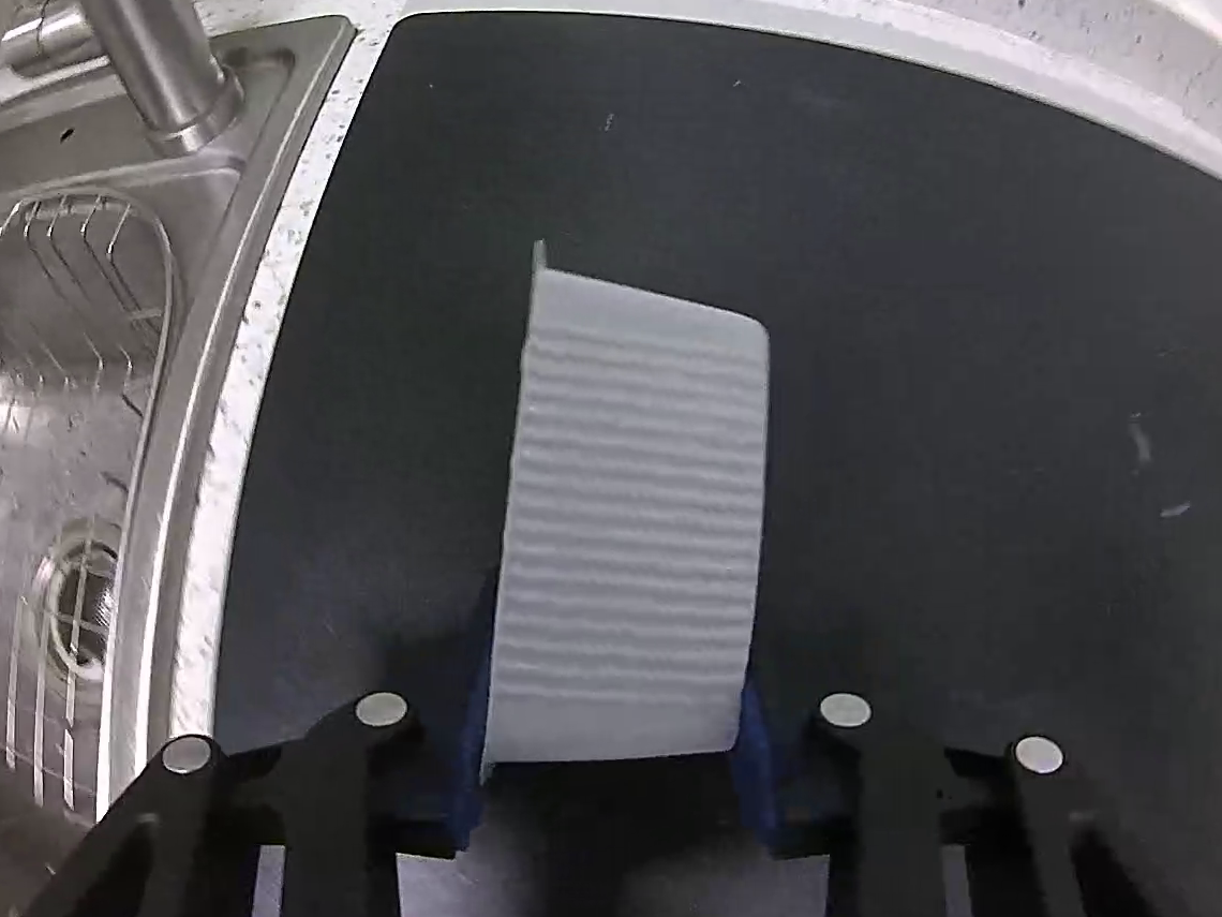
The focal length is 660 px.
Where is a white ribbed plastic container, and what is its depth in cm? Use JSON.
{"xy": [635, 514], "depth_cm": 9.1}
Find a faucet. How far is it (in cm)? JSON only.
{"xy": [147, 20], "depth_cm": 14.0}
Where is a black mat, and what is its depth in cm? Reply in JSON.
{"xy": [983, 331], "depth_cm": 16.5}
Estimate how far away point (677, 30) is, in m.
0.209
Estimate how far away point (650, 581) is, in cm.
9.0
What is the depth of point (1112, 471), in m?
0.151
